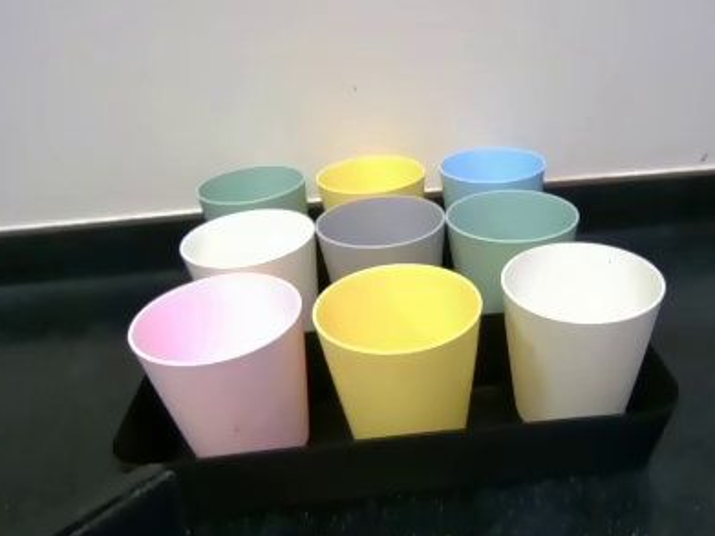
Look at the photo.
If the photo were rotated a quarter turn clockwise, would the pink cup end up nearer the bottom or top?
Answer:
top
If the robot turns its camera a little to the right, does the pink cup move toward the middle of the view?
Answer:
no
